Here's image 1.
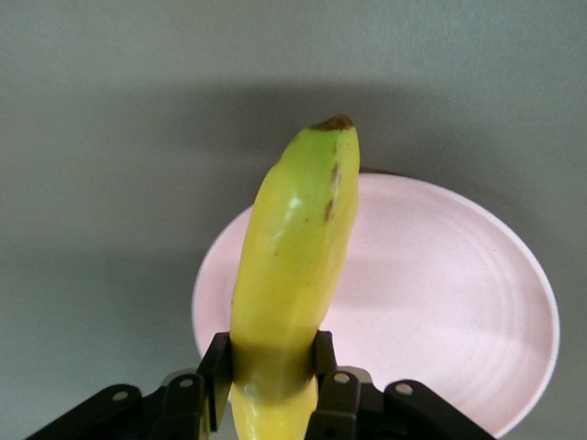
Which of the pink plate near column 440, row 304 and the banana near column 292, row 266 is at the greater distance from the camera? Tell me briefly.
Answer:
The pink plate is farther.
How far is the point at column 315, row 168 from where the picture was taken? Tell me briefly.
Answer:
The depth is 11.3 centimetres.
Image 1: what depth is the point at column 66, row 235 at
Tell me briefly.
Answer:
That's 23.7 centimetres.
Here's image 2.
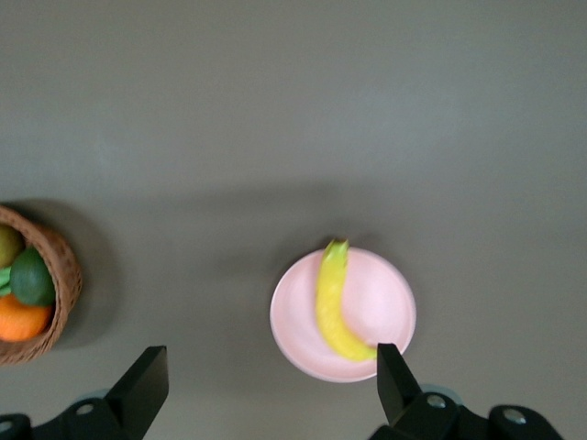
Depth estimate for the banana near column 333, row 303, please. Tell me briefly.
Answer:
Estimated at 48.3 centimetres.
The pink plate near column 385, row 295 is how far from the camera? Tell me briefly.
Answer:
The camera is 49.9 centimetres from the pink plate near column 385, row 295.
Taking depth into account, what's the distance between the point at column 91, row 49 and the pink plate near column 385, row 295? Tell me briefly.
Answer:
Roughly 54.1 centimetres.
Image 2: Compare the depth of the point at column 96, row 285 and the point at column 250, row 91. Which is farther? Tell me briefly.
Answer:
The more distant is the point at column 96, row 285.
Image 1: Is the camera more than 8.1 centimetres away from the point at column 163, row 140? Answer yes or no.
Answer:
Yes
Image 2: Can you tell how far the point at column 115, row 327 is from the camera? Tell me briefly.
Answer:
The camera is 56.8 centimetres from the point at column 115, row 327.
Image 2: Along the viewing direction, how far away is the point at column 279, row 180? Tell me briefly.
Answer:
Looks like 49.5 centimetres.
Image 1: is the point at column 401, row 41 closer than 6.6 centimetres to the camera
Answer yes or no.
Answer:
No
